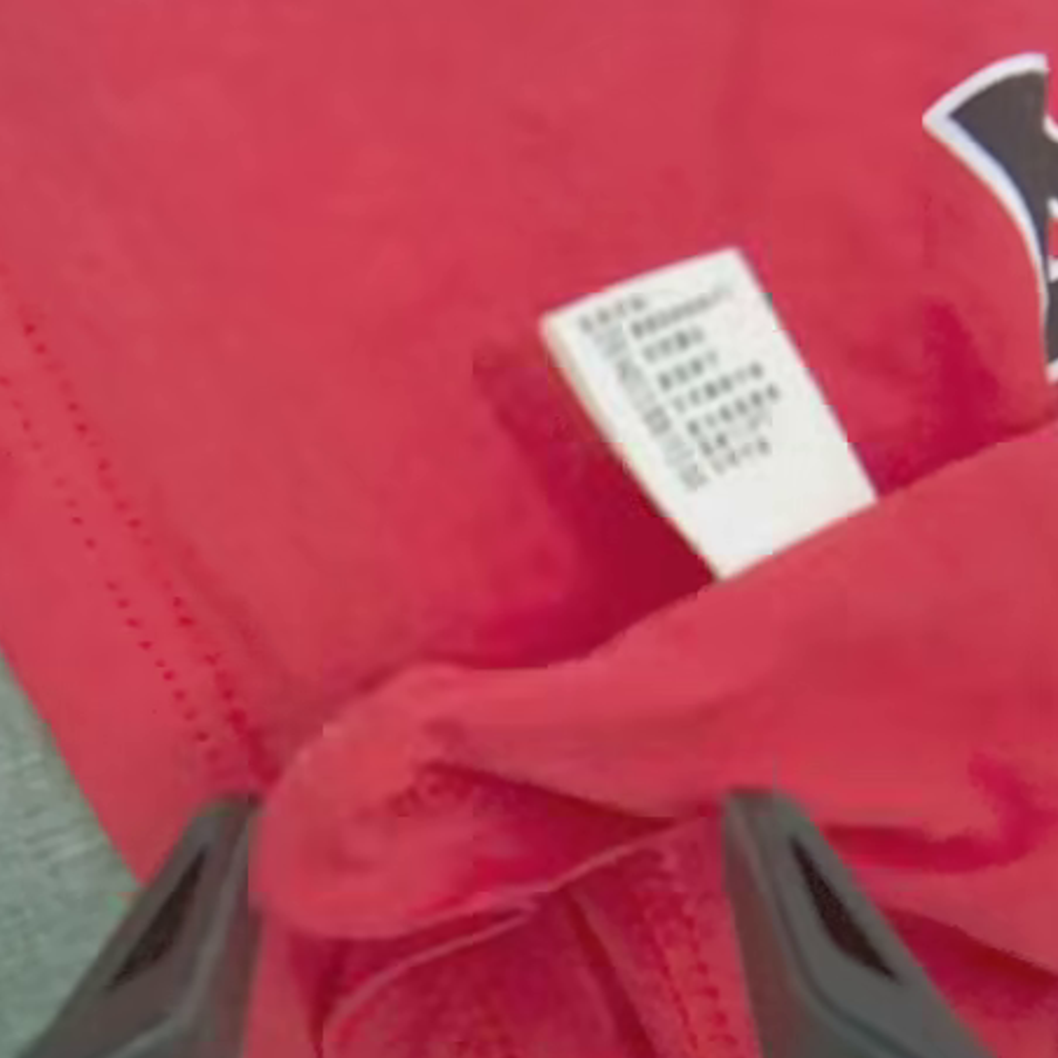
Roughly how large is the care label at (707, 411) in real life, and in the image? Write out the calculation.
True span ~ 3.1 cm
Edge pixels: (633, 280), (784, 547)
Span in the image = sqrt((784 - 633)**2 + (547 - 280)**2) = 307 px
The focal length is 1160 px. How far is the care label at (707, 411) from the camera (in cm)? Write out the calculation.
Distance = focal length * true span / span in the image = 1160 * 3.1 / 307 = 11.7 cm
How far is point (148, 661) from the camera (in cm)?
10.9
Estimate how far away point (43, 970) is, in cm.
10.3
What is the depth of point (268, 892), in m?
0.099
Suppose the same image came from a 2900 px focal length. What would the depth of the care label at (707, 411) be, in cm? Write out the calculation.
Distance = focal length * true span / span in the image = 2900 * 3.1 / 307 = 29.3 cm
